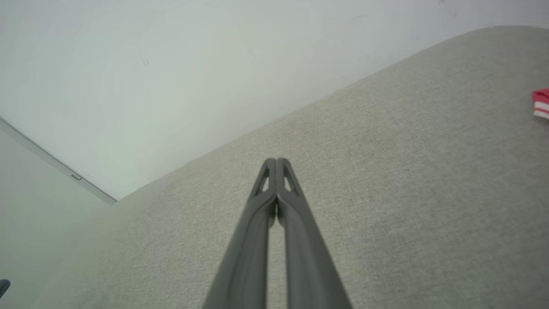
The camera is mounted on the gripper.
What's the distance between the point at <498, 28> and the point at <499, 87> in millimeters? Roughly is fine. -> Roughly 221 mm
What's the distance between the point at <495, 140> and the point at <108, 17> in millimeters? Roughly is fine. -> Roughly 797 mm
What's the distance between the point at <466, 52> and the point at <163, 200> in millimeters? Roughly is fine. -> Roughly 586 mm
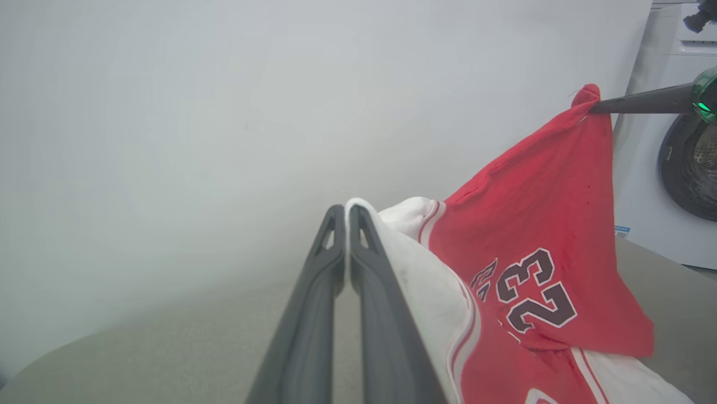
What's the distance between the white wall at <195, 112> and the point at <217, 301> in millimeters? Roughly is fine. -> Roughly 300 mm
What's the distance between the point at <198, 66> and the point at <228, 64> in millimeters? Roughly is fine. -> Roughly 44 mm
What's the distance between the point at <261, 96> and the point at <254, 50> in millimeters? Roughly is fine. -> Roughly 72 mm
